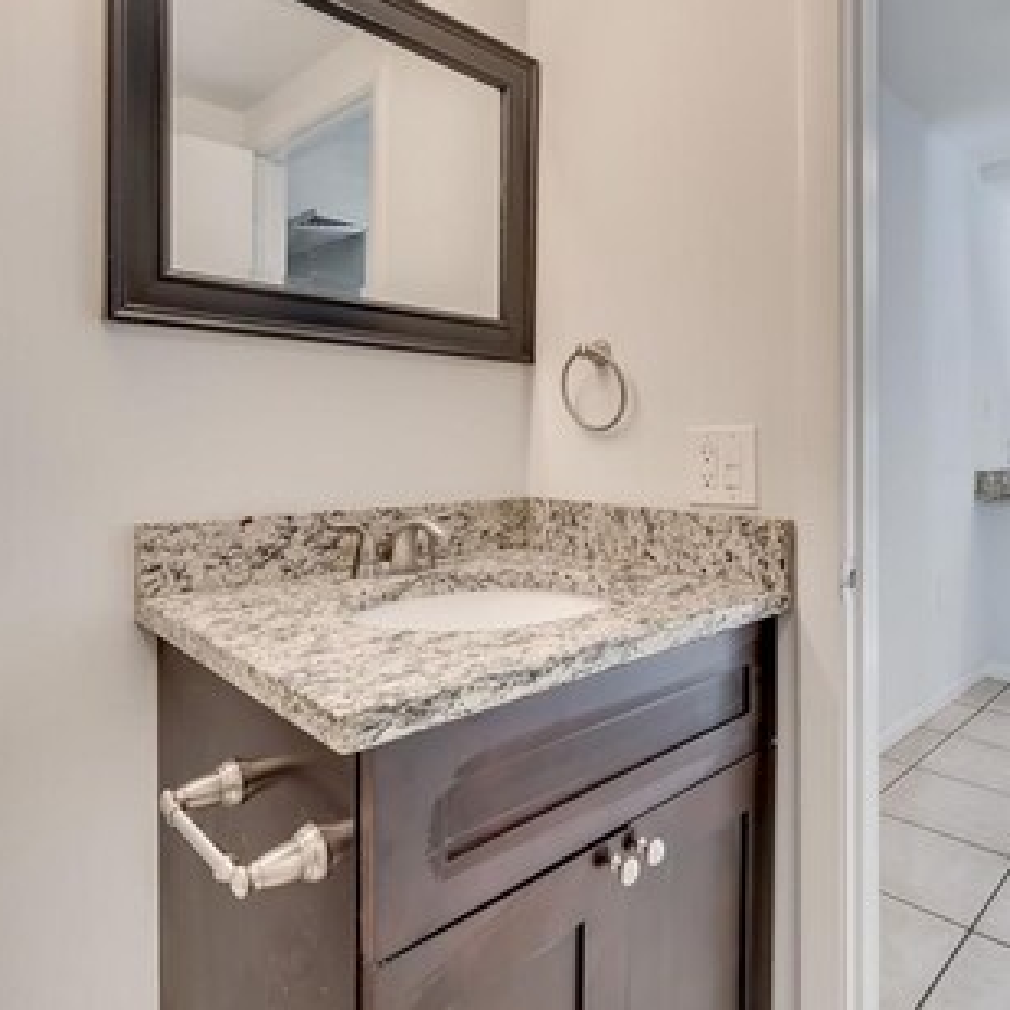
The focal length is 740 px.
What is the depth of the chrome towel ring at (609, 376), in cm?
133.8
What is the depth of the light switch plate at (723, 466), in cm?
116.1
